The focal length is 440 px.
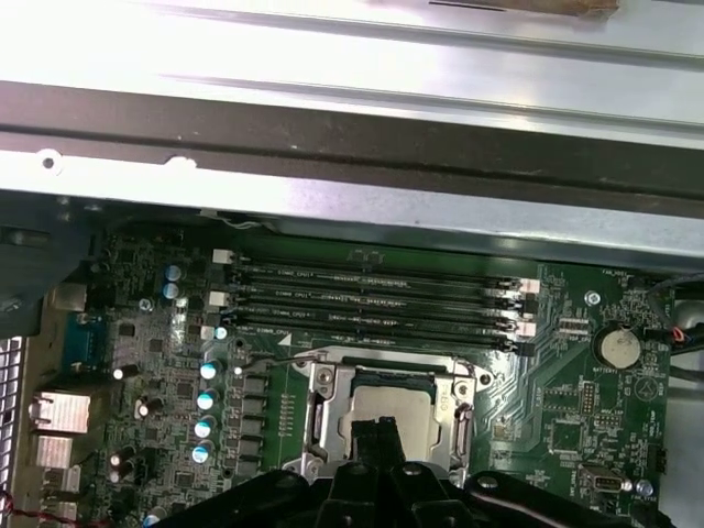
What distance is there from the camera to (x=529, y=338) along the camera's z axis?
20.9cm

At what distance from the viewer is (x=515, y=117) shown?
0.254 m

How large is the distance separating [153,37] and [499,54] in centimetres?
20.0

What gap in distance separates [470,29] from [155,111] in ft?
0.763

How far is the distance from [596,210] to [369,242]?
0.150 metres

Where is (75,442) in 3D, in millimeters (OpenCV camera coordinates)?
(-125, 79, 196)

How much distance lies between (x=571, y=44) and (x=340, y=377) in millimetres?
230

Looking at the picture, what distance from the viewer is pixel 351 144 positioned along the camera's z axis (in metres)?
0.073

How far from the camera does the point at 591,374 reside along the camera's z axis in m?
0.223

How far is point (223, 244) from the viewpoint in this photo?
0.223m

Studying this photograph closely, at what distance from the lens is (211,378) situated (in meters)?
0.221

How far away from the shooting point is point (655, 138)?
25.5cm

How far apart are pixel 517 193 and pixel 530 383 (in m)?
0.177

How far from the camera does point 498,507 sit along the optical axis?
0.101m

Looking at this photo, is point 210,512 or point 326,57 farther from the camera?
point 326,57

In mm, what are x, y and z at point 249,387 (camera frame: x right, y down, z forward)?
(-50, 59, 215)

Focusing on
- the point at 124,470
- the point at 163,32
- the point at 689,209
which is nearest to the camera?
the point at 689,209

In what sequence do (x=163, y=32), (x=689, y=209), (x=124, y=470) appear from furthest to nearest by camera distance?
(x=163, y=32) > (x=124, y=470) > (x=689, y=209)

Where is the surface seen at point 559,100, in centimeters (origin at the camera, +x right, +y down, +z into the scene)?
(12.2, -9.8, 25.2)

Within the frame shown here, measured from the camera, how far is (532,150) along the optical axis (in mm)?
73

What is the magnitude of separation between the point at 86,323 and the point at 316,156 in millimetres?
198

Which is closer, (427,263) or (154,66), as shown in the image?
(427,263)

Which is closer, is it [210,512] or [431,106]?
[210,512]
